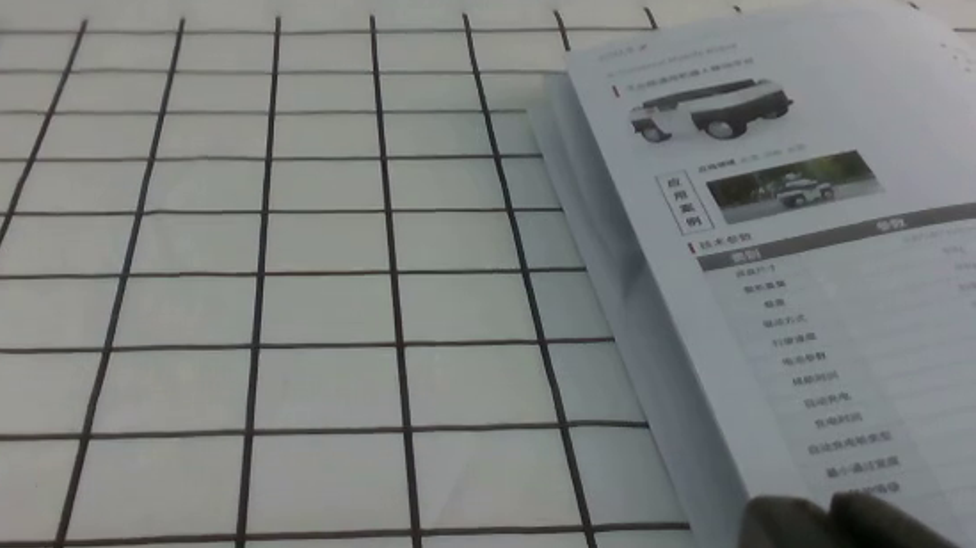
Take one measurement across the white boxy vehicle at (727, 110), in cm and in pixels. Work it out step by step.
Actual span ~ 6.1 cm
Opposite edges: (635, 130), (788, 98)
Apparent span = sqrt((788 - 635)**2 + (130 - 98)**2) = 156 px
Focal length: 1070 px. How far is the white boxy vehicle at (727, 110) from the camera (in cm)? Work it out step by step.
Depth = focal length * actual span / apparent span = 1070 * 6.1 / 156 = 41.8 cm
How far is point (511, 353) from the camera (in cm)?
36.3
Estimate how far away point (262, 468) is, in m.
0.32
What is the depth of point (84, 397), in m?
0.34
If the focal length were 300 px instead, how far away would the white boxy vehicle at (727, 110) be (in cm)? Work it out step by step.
Depth = focal length * actual span / apparent span = 300 * 6.1 / 156 = 11.7 cm
